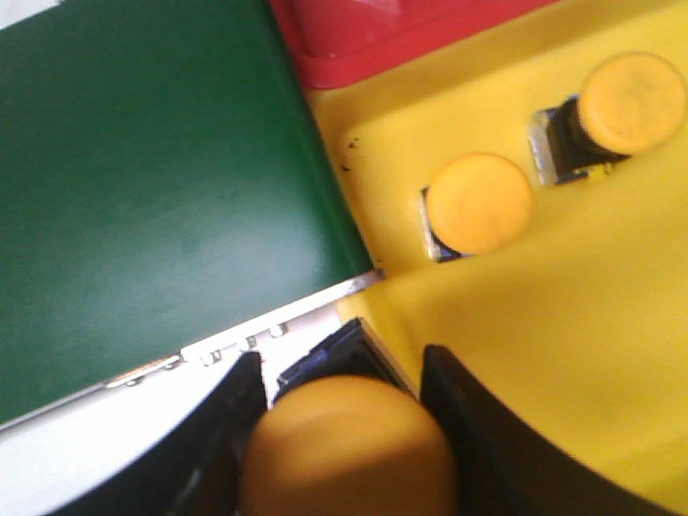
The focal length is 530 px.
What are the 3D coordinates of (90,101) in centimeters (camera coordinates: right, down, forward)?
(-9.9, -5.7, 21.2)

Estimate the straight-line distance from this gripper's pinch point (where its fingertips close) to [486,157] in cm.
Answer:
11.1

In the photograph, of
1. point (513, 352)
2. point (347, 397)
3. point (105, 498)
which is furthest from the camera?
point (513, 352)

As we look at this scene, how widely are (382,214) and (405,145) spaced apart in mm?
37

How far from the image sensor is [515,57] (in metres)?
0.26

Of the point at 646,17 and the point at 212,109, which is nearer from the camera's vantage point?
the point at 212,109

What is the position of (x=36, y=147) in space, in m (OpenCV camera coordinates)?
(-0.121, -0.039, 0.212)

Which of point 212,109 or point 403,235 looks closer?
point 212,109

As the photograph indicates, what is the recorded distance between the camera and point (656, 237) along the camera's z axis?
0.846ft

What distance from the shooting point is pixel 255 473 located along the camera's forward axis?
8.8cm

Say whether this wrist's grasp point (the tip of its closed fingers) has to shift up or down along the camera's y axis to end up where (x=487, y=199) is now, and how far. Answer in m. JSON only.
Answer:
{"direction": "up", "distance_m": 0.048}

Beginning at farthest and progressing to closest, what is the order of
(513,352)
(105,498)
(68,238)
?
(513,352) > (68,238) > (105,498)

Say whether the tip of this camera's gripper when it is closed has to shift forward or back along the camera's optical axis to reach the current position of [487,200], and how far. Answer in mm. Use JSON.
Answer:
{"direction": "forward", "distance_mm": 73}

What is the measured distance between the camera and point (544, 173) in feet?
0.84

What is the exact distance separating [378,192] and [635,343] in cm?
14.2

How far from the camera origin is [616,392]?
254 millimetres

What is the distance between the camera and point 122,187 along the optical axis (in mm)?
209

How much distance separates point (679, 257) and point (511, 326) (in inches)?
3.41

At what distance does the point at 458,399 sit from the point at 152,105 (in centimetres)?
17.4

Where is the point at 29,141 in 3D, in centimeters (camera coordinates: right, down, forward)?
(-12.4, -4.1, 21.2)

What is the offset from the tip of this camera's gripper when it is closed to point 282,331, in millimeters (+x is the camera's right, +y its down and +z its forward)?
(-26, 2, 92)

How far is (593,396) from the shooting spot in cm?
25.4

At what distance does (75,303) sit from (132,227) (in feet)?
0.12

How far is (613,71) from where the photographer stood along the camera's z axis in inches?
7.59

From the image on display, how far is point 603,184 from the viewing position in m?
0.26

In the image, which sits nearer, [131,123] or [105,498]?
[105,498]
